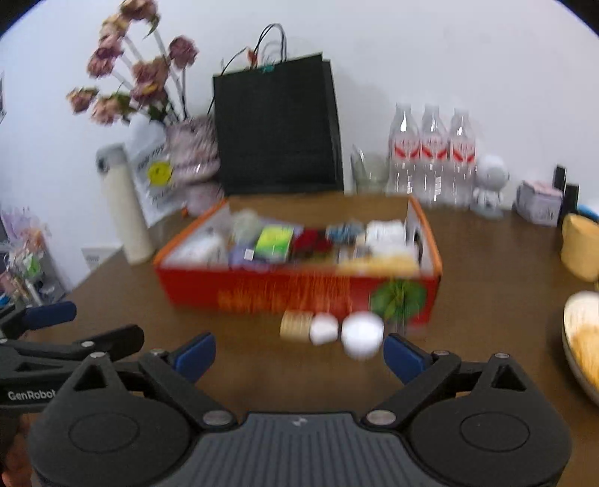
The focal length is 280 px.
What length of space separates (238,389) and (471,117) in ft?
2.15

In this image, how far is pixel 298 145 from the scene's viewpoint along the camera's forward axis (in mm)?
499

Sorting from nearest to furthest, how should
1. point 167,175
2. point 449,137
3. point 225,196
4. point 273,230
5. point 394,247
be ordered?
point 394,247 < point 273,230 < point 449,137 < point 225,196 < point 167,175

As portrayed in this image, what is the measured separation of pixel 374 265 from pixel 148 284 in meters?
0.35

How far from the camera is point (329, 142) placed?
0.47 meters

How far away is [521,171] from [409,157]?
0.31 meters

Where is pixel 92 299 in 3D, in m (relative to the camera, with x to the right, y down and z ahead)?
(-0.367, 0.050, 0.390)

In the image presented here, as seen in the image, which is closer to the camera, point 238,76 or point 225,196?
point 238,76

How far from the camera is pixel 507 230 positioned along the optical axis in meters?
0.44

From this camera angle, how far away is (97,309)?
0.36 meters

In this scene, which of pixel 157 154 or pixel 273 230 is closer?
pixel 273 230

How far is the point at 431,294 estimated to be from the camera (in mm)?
247

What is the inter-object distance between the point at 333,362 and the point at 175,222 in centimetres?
55.1

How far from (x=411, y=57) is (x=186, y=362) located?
0.64 metres

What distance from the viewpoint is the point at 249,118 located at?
0.50 meters

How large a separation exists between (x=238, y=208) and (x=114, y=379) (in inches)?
18.07

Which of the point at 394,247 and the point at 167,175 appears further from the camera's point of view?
the point at 167,175

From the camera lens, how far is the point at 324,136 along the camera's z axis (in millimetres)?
473

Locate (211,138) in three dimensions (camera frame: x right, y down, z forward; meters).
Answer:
(-0.202, -0.302, 0.563)

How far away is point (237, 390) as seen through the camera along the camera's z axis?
236 millimetres

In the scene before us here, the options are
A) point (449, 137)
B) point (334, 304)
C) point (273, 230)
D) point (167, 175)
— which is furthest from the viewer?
point (167, 175)

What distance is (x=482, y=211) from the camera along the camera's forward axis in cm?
50.7

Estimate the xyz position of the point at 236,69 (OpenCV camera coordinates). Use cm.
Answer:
(-14.0, -44.3, 48.4)
